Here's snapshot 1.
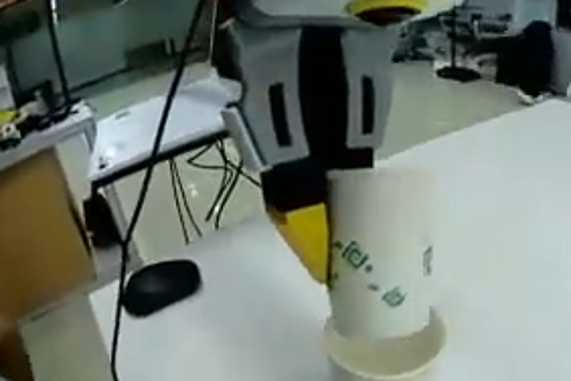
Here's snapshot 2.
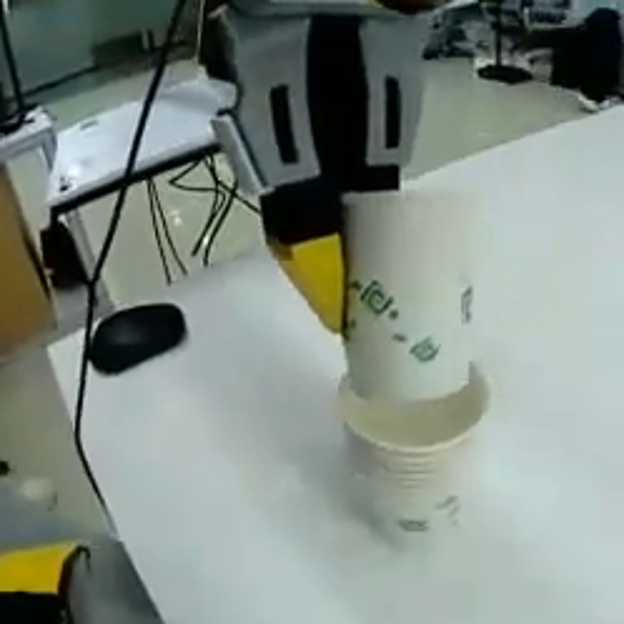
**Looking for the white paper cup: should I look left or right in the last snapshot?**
Right.

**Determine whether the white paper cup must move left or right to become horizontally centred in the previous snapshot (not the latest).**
Left.

